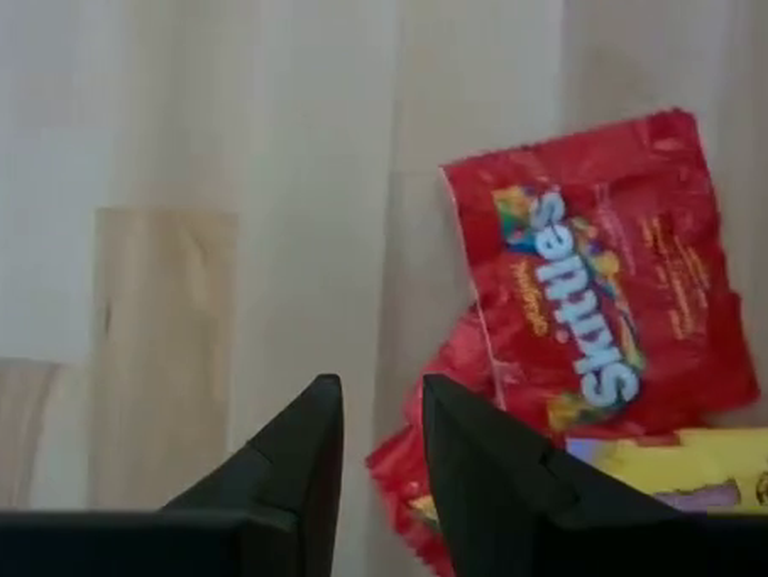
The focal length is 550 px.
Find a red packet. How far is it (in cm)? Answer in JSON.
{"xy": [589, 210], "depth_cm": 14.6}
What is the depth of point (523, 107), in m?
0.15
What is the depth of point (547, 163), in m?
0.15
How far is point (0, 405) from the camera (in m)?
0.17
